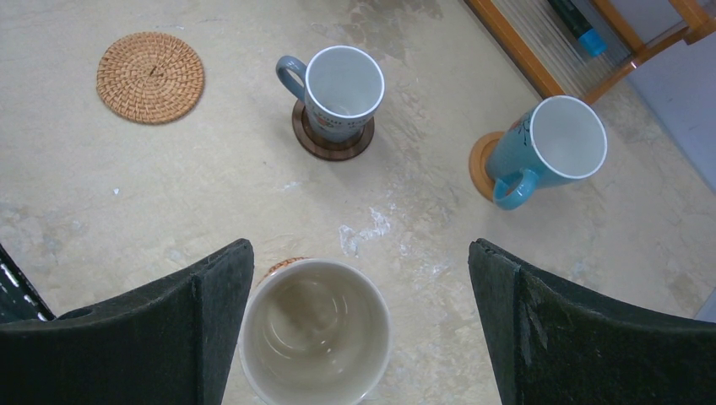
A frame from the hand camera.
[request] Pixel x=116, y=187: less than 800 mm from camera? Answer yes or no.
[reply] yes
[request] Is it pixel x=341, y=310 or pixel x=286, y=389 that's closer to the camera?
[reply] pixel x=286, y=389
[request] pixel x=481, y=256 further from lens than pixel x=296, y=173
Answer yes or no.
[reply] no
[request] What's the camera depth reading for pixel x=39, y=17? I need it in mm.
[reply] about 355 mm
